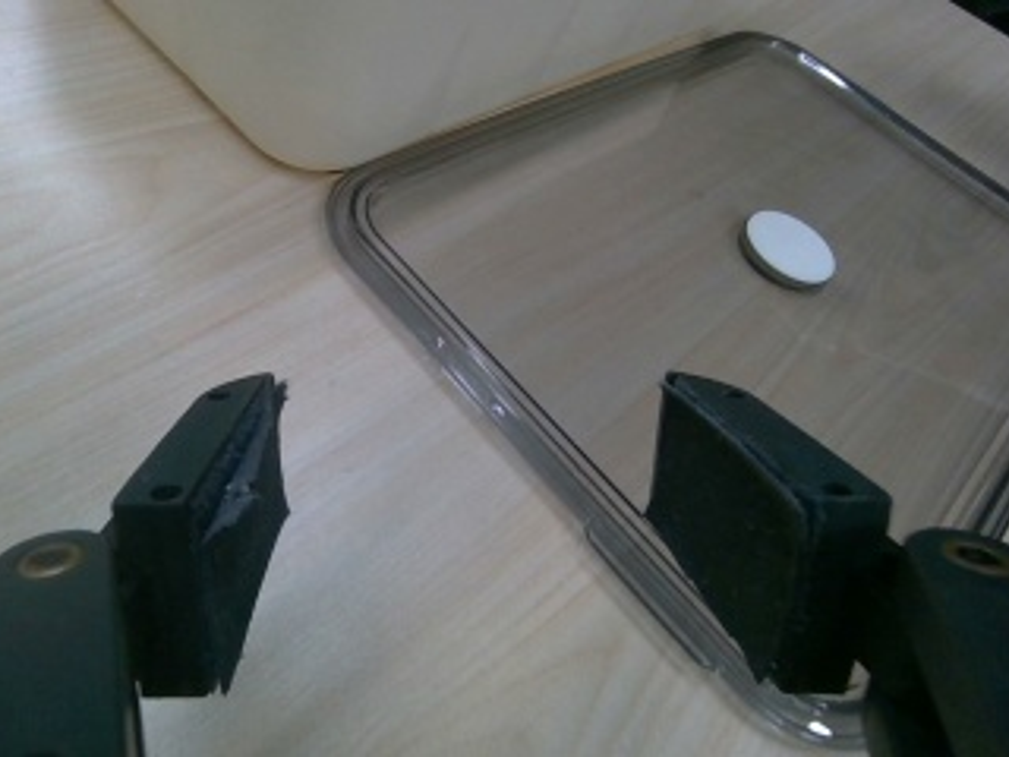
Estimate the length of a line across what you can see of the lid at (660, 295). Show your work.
Physical span: about 21.7 cm
Edges: (438, 140), (999, 531)
Span in pixels = sqrt((999 - 438)^2 + (531 - 140)^2) = 684 px
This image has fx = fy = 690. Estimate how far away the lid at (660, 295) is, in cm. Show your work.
Distance = focal length * physical span / span in pixels = 690 * 21.7 / 684 = 21.9 cm
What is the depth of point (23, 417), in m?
0.15
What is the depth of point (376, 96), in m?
0.20
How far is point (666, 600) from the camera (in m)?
0.17
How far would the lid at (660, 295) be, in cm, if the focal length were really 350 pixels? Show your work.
Distance = focal length * physical span / span in pixels = 350 * 21.7 / 684 = 11.1 cm
